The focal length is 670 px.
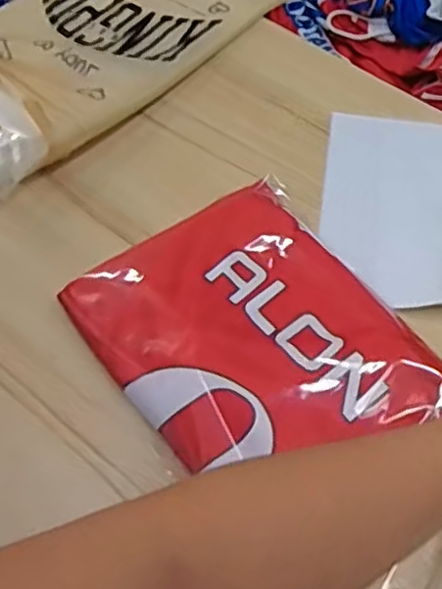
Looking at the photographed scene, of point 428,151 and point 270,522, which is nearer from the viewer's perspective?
point 270,522

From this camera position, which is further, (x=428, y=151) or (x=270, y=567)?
(x=428, y=151)

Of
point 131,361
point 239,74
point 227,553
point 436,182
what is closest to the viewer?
point 227,553

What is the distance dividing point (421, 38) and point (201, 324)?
531 mm

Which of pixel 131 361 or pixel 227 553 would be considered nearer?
pixel 227 553

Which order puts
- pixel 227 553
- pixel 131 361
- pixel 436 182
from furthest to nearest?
pixel 436 182 → pixel 131 361 → pixel 227 553

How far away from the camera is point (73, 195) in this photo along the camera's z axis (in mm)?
622

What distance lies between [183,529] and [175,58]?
1.695 ft

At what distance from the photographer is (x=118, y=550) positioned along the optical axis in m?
0.295

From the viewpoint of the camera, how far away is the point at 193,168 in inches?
25.57

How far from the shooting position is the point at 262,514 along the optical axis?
320mm

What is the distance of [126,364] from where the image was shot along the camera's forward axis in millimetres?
518

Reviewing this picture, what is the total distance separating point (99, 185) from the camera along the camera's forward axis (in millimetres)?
625

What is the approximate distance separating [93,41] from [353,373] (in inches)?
17.69

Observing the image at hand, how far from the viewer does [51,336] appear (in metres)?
0.551

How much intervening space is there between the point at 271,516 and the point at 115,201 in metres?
0.371

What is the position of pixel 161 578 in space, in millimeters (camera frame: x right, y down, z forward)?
(-22, 112, 294)

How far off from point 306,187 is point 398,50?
31.4cm

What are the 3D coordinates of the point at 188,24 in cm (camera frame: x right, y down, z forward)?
(-3.6, -29.8, 70.6)

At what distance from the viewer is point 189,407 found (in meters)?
0.494

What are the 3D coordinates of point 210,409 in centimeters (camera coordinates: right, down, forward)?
(-0.6, 7.8, 49.2)

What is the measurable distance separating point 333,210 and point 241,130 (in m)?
0.143

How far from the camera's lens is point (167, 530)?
30.5 centimetres
